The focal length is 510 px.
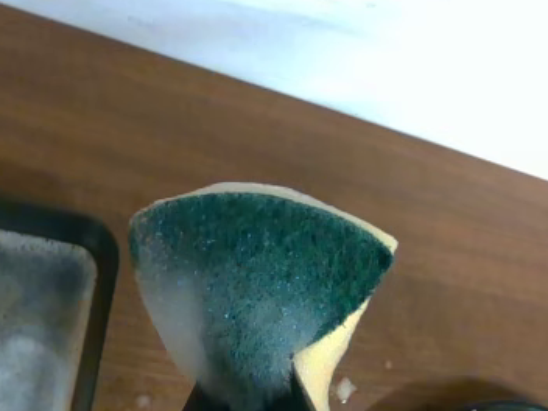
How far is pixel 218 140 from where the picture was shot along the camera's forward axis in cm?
40.3

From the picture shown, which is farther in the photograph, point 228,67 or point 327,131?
point 327,131

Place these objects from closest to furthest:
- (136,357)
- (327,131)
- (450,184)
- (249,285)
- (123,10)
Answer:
(249,285)
(136,357)
(123,10)
(327,131)
(450,184)

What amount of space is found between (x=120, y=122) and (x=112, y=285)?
0.139 metres

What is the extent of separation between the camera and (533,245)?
0.514m

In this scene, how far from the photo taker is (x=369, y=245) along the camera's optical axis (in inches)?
3.56

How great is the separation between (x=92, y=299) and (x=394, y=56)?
0.966 ft

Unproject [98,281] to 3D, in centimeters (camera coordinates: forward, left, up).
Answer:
(30.8, 10.9, -4.7)

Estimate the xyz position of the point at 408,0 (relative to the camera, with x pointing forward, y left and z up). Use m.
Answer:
(0.365, -0.096, 0.146)

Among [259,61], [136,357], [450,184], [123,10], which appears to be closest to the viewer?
[136,357]

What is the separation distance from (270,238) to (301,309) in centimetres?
1.3

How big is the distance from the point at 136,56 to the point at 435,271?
1.015ft

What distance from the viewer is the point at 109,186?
1.142 ft

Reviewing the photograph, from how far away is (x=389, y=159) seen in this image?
0.476m

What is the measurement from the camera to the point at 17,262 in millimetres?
295

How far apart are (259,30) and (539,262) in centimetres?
35.2

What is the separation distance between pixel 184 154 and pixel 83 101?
8.3cm

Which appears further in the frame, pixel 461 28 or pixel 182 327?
pixel 461 28

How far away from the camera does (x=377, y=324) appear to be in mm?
396

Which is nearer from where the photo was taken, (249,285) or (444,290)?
(249,285)

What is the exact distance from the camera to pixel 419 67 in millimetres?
423

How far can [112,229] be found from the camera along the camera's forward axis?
33.6 centimetres

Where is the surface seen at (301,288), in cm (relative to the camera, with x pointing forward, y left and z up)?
(8.6, -0.4, -1.4)
